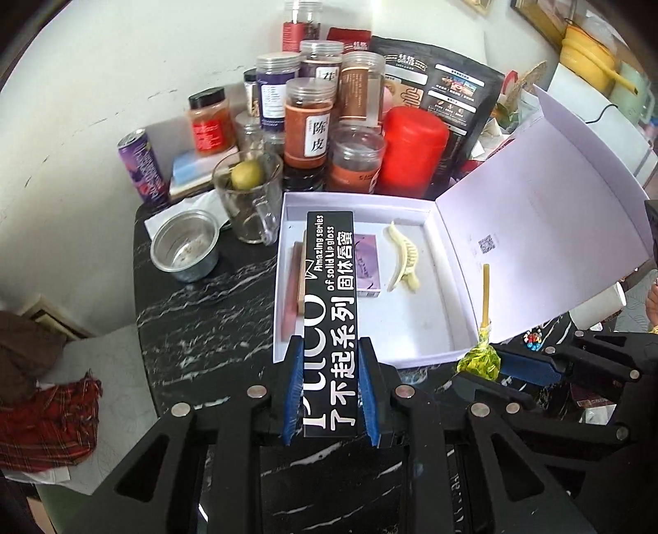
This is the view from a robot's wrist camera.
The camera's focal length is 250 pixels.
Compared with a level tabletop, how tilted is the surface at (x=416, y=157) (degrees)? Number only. 90
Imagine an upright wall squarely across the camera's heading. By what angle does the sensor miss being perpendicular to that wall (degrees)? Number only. 33
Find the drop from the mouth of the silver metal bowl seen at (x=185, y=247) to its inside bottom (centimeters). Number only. 5.4
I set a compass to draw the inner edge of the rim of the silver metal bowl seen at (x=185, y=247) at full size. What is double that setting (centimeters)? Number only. 9.0
